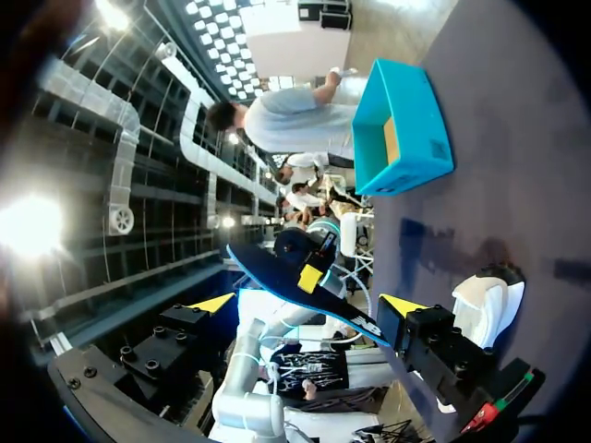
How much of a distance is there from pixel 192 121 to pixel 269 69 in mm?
2695

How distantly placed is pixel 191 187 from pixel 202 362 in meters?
5.88

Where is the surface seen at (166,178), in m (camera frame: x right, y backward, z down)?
(-3.450, -3.707, -1.176)

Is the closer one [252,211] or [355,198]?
[355,198]

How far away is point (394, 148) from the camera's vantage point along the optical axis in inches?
23.57

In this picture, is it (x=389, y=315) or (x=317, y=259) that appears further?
(x=317, y=259)

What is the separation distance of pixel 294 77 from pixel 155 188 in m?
5.03

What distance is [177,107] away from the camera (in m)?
3.35

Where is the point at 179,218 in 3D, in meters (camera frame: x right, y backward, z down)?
(-3.488, -4.433, -0.233)

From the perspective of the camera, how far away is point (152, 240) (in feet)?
11.39

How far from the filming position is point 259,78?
473.9 cm

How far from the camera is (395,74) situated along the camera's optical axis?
1.046ft

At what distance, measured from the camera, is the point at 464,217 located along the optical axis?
0.975ft

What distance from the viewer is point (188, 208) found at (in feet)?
15.68

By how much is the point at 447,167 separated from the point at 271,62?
5.94 metres

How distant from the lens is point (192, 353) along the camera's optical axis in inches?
2.06

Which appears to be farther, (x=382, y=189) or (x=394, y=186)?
(x=382, y=189)

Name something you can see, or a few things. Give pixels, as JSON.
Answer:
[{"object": "insole", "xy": [295, 295]}, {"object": "shoe", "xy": [487, 305]}]
